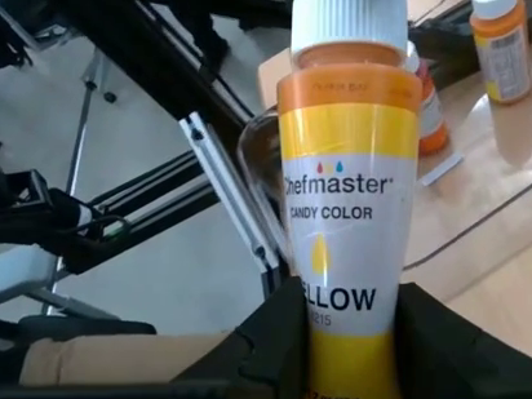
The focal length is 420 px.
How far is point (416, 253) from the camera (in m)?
0.320
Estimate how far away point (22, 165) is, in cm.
290.9
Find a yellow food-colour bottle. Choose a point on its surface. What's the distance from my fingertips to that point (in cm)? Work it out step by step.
Where the fingertips would meet: at (351, 297), depth ≈ 10.9 cm
Yellow food-colour bottle: at (345, 189), depth ≈ 8.5 cm
Ahead = object depth - fingertip depth = 8.5 - 10.9 = -2.4 cm
Right of the fingertips ≈ -0.4 cm
Down from the fingertips ≈ -2.6 cm
Straight-line distance = √(ahead² + right² + down²) = √((-2.4)² + (-0.4)² + (-2.6)²) = 3.6 cm
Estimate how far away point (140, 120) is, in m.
2.388
